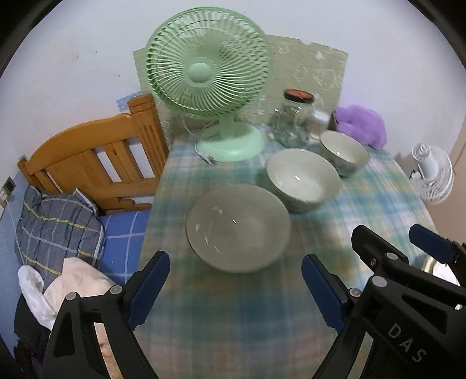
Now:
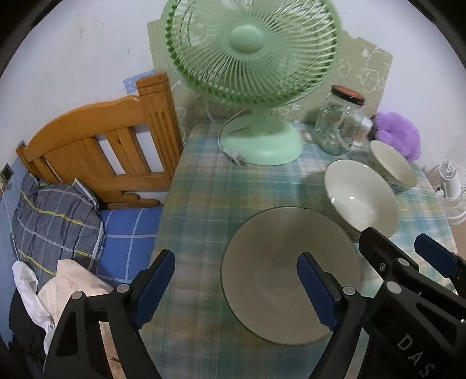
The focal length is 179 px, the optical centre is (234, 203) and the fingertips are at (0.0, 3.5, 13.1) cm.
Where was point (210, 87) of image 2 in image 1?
[181, 107]
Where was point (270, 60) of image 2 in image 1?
[218, 84]
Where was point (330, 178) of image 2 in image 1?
[276, 164]
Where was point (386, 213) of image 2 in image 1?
[330, 187]
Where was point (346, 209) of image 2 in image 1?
[293, 187]
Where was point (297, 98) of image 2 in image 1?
[246, 107]
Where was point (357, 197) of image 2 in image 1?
[304, 178]
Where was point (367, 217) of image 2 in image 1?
[315, 193]
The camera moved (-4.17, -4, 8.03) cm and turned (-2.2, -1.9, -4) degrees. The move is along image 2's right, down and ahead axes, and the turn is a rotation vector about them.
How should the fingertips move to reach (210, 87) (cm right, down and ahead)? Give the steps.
Same point in image 1: (181, 107)
Lens distortion: too large to triangulate
Depth ≈ 18.6 cm
Right of the camera ≈ -3.0 cm
Down from the camera ≈ -14.2 cm
Offset = (right, down, depth) − fingertips = (-3.0, -14.2, 18.6) − (0.0, 3.5, 13.1) = (-3.0, -17.7, 5.5) cm
Between the fingers? no
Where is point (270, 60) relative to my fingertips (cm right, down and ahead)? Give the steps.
Same point in image 1: (218, 84)
Lens distortion: too large to triangulate
Depth ≈ 13.9 cm
Right of the camera ≈ 3.7 cm
Down from the camera ≈ -14.8 cm
Offset = (right, down, depth) − fingertips = (3.7, -14.8, 13.9) − (0.0, 3.5, 13.1) = (3.7, -18.3, 0.8) cm
Between the fingers? no
